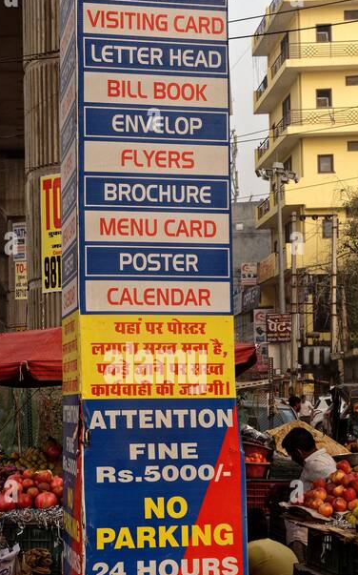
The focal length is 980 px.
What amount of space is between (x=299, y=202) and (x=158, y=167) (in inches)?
1958

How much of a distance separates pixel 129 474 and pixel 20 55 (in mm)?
26130

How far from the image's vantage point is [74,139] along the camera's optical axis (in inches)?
210

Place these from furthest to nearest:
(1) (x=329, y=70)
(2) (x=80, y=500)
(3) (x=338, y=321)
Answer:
(1) (x=329, y=70), (3) (x=338, y=321), (2) (x=80, y=500)

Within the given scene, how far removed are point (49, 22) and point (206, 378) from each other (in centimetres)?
888

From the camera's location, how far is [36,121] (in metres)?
13.2

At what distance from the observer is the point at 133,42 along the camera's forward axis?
5.35 meters

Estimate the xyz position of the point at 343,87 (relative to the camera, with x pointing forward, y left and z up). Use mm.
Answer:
(56133, -9002, 10849)

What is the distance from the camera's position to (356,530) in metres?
6.56

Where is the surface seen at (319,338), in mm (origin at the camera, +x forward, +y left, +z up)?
(50200, -7127, -2636)

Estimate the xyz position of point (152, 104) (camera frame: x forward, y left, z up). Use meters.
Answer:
(5.32, 0.14, 0.95)

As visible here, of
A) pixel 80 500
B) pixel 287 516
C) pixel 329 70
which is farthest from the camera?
pixel 329 70

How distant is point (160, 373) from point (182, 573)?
1044mm

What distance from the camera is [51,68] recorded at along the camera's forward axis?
13.0 meters

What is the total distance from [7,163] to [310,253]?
19107 millimetres

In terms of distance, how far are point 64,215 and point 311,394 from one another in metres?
44.0

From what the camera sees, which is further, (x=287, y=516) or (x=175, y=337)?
(x=287, y=516)

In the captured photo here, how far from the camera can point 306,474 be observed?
30.3 ft

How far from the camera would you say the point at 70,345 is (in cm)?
539

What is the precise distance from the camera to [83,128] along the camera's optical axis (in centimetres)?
522

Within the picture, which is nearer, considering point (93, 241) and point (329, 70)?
point (93, 241)

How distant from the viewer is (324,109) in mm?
55760

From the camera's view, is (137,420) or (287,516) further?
(287,516)
